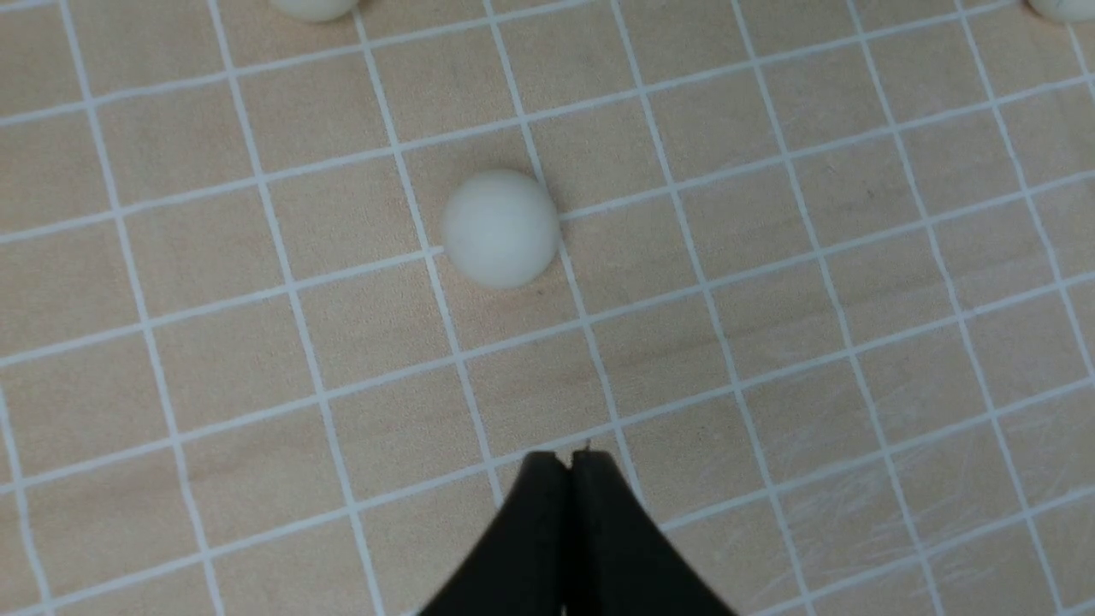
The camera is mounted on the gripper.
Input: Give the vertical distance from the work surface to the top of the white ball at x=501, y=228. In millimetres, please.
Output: 34
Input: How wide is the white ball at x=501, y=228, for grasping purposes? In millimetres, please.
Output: 39
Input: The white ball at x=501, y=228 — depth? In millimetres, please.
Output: 247
